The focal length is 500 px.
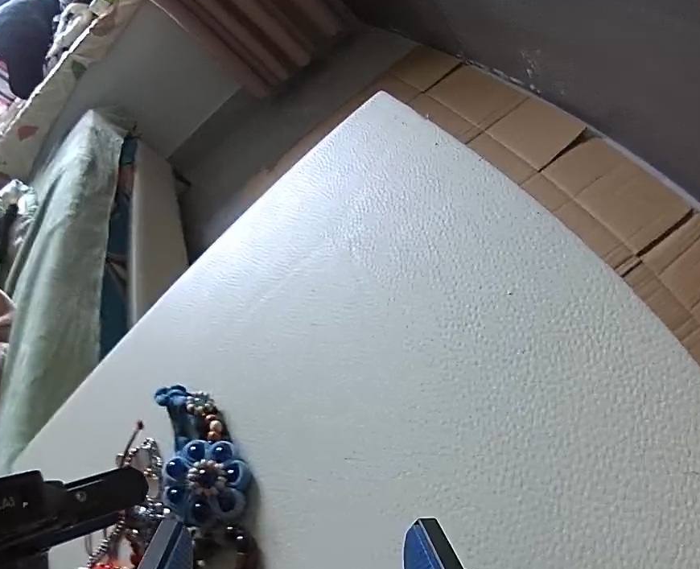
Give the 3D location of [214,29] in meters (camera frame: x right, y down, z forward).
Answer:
(-0.383, -0.822, 1.368)

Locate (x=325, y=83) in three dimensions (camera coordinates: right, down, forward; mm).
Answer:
(-60, -642, 1478)

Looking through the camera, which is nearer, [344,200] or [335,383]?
[335,383]

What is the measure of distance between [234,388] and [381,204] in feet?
0.360

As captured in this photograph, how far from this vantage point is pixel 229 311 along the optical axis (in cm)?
26.1

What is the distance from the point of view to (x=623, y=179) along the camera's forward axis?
0.687 m

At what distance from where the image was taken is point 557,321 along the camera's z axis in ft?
0.478

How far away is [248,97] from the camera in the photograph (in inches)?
65.80

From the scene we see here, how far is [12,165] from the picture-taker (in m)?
1.467

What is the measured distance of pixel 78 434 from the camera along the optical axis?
0.302 metres

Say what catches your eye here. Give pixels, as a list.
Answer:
- blue flower bracelet (206, 480)

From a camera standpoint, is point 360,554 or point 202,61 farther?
point 202,61

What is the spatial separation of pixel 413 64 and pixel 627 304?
1262mm

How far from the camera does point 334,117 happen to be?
1312 millimetres

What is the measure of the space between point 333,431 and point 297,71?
1712 millimetres

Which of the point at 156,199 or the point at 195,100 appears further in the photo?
the point at 195,100

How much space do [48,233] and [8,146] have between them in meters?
1.041

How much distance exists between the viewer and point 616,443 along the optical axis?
0.114 meters
